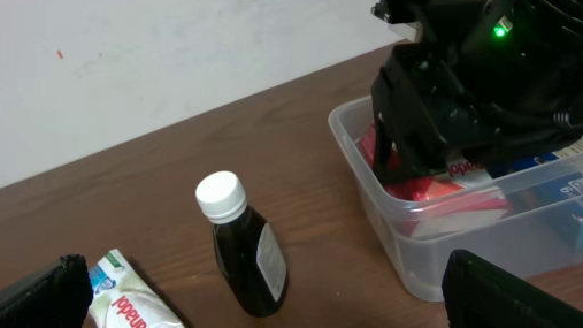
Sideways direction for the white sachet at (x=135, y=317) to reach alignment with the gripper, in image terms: right.
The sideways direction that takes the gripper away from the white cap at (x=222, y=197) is right.
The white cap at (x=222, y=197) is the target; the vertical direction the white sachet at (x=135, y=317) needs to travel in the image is up.
